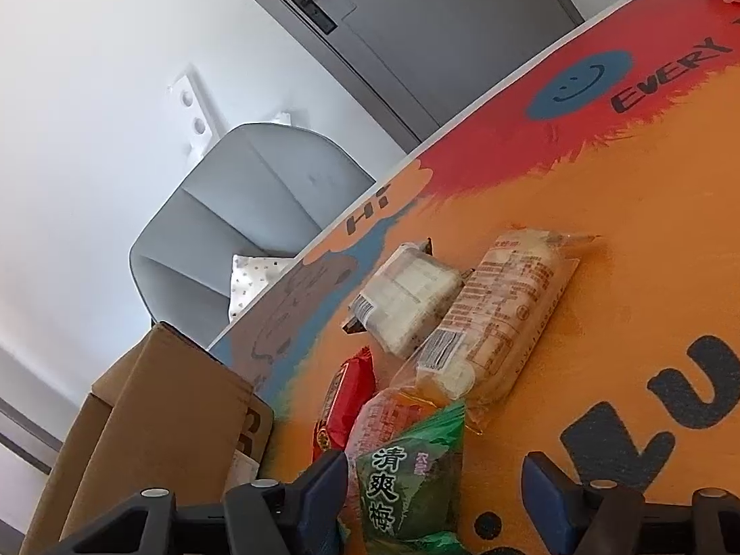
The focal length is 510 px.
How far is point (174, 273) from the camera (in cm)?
83.4
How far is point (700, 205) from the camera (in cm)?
18.5
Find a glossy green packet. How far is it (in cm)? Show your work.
Pixel: (410, 480)
Opposite edges: (360, 489), (460, 484)
Span in pixels = √((460 − 360)² + (489 − 484)²) = 100 px
Physical span ≈ 3.3 cm
Depth = focal length × physical span / span in pixels = 510 × 3.3 / 100 = 16.8 cm
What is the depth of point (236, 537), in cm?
7.4
